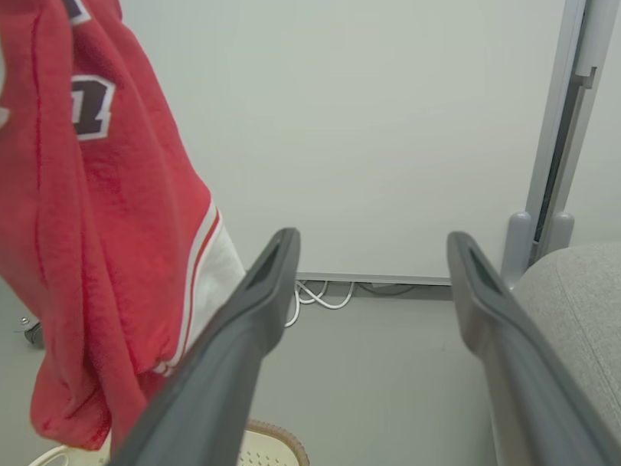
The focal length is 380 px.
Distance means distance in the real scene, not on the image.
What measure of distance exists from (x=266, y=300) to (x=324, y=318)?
0.758 metres

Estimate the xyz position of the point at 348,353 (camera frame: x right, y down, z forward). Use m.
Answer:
(0.074, 0.233, 0.728)

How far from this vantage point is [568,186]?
0.601 m

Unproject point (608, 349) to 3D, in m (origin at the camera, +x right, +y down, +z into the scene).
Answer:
(0.232, 0.093, 0.259)

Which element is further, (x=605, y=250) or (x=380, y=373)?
(x=380, y=373)

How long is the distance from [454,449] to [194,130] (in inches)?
27.17

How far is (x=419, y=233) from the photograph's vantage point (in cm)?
72.0

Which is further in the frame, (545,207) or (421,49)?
(545,207)

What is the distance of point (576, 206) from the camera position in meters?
0.616

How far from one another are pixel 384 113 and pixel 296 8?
0.209 meters

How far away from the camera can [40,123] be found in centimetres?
10.7

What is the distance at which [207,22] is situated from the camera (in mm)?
618

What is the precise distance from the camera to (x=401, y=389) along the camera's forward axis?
643 mm

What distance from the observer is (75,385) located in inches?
5.19

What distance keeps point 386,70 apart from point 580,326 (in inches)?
18.35

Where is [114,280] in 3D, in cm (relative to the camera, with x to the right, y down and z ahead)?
(-6.4, 1.5, 13.5)

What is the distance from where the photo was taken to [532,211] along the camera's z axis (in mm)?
643

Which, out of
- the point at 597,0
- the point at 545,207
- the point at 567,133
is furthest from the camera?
the point at 545,207

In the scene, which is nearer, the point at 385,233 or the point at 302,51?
the point at 302,51

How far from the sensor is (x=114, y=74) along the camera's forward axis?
13.6 cm

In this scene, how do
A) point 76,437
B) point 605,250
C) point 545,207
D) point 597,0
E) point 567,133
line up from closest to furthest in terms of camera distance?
1. point 76,437
2. point 605,250
3. point 597,0
4. point 567,133
5. point 545,207

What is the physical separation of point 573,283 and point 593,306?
0.039 m

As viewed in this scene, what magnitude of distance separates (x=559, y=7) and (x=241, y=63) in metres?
0.500
